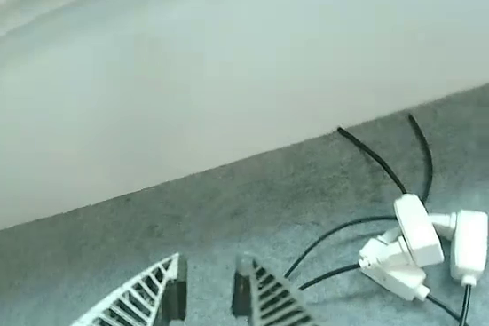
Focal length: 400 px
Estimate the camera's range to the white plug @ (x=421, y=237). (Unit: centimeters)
Around 29.2 centimeters
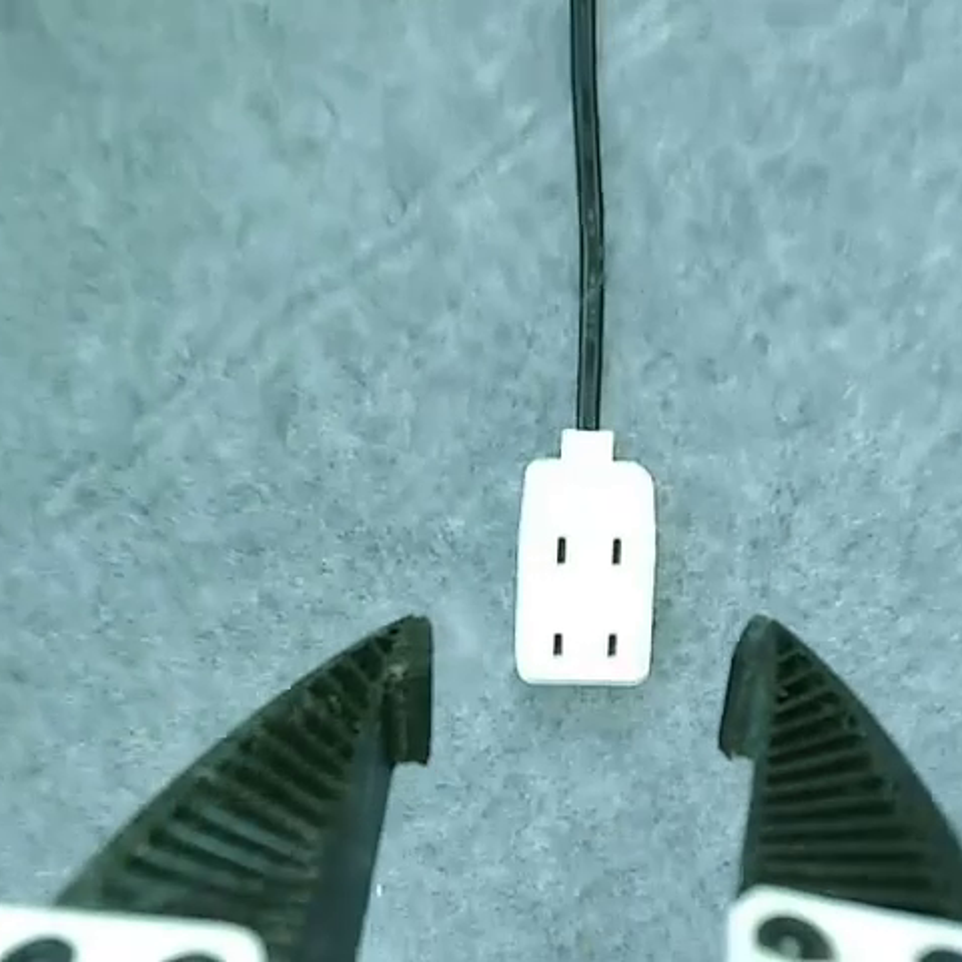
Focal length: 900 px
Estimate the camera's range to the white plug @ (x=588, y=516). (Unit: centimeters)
Around 19.4 centimeters
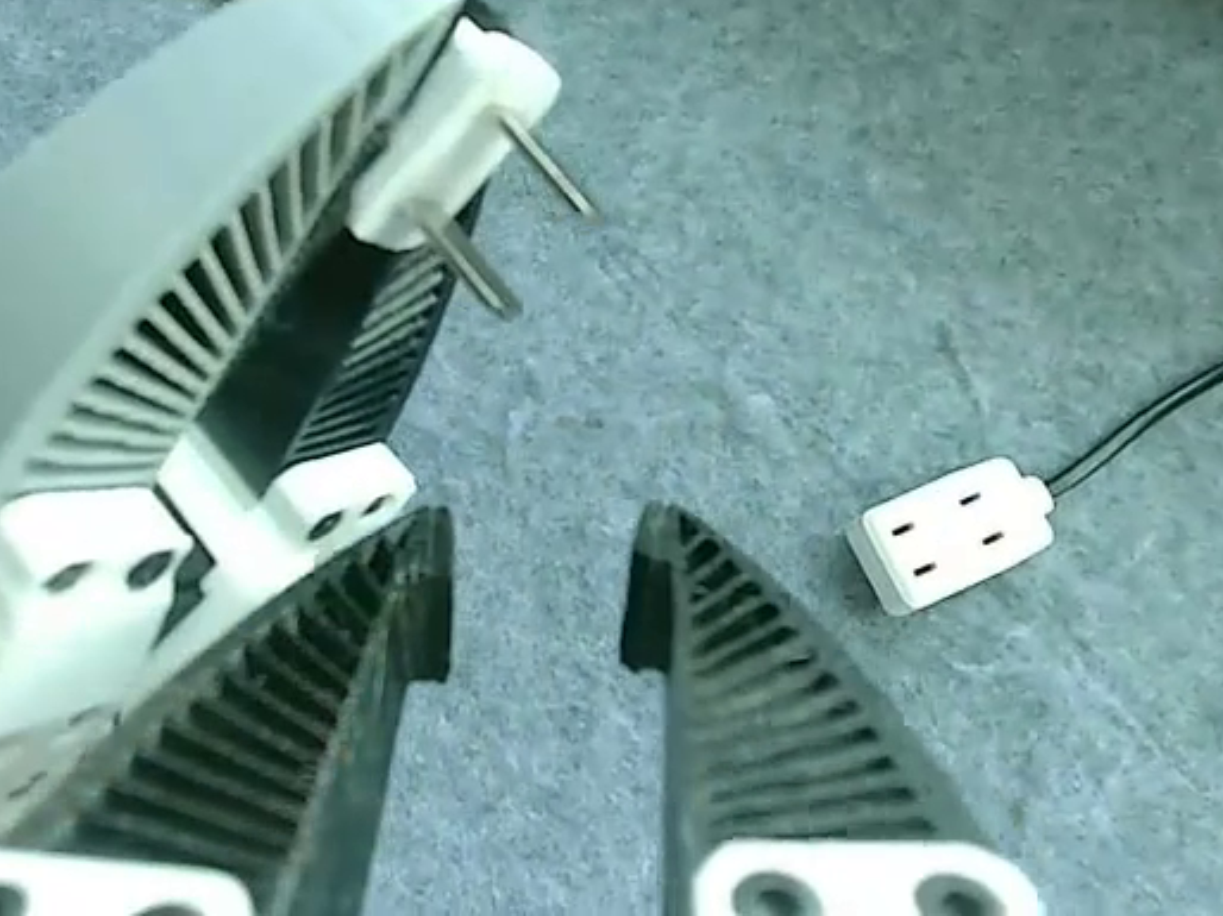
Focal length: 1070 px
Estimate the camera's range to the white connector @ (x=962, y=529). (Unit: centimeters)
Around 31.0 centimeters
